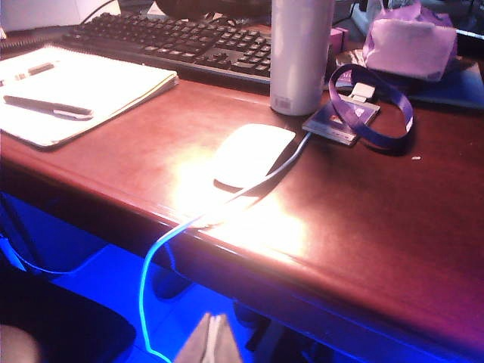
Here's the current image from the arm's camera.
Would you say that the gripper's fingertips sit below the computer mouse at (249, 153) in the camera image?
Yes.
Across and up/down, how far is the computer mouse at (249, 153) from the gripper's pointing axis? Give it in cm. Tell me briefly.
You'd move 0.8 centimetres to the right and 5.7 centimetres down.
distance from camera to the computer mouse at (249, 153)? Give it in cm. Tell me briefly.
About 33.2 centimetres.
